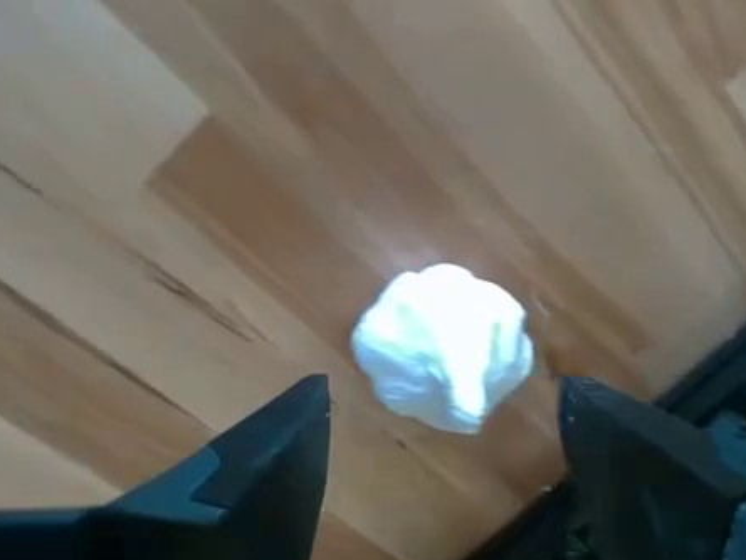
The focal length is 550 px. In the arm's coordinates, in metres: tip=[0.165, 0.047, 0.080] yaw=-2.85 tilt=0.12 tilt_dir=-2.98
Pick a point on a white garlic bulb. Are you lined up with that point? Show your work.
White garlic bulb: at (444, 347)
Where the gripper would land: (405, 264)
Gap right in the image ≈ 0.007 m
Gap up in the image ≈ -0.014 m
Image right, in the arm's axes = (cos(yaw), sin(yaw)) = (cos(-2.85), sin(-2.85)) = (-0.958, -0.287)
Image up, in the arm's axes = (-sin(yaw), cos(yaw)) = (0.287, -0.958)
Move = gap right × image right + gap up × image up = 0.007 × (-0.958, -0.287) + (-0.014) × (0.287, -0.958) = (-0.011, 0.011) m
Target = tip + move = (0.165, 0.047) + (-0.011, 0.011) = (0.154, 0.058) m
Length of the move = √((-0.011)² + 0.011²) = 0.016 m
Lined up (within 0.02 m)? 0.016 < 0.02, so yes
